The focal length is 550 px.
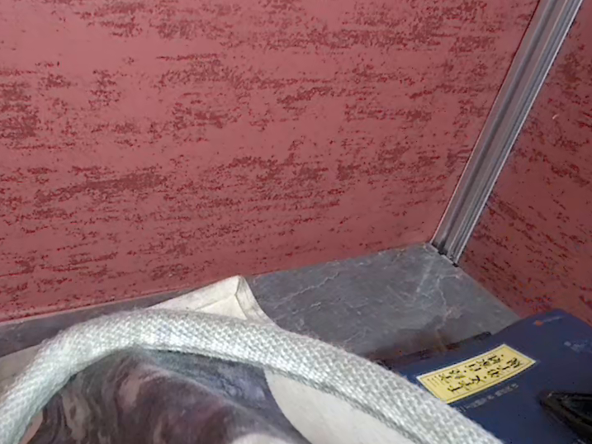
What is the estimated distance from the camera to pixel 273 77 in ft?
1.852

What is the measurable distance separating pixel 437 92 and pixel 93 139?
0.432m

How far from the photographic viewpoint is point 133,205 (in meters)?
0.541

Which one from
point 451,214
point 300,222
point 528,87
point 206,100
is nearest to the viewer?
point 206,100

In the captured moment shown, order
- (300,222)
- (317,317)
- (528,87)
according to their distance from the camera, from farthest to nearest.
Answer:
(528,87)
(300,222)
(317,317)

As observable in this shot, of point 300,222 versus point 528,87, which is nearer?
point 300,222

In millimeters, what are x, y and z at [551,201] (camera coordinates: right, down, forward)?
(325, -20, 801)

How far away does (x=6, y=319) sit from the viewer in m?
0.509

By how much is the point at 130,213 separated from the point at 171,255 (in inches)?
3.13

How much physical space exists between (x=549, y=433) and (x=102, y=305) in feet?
1.357

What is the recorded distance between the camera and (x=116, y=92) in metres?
0.472

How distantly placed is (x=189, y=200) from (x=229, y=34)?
0.531ft

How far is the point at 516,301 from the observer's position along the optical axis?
851mm

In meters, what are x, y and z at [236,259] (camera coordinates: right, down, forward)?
(-0.076, 0.044, 0.668)

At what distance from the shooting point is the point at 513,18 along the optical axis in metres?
0.746

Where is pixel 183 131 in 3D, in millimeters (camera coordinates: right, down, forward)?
(-111, -80, 533)

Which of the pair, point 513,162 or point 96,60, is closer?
point 96,60

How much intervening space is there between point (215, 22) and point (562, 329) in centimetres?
39.4

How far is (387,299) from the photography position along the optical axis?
27.72 inches

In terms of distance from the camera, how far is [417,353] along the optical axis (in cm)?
63.0

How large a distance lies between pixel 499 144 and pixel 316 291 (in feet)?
1.113

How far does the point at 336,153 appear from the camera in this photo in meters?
0.676

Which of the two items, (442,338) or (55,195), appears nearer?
(55,195)
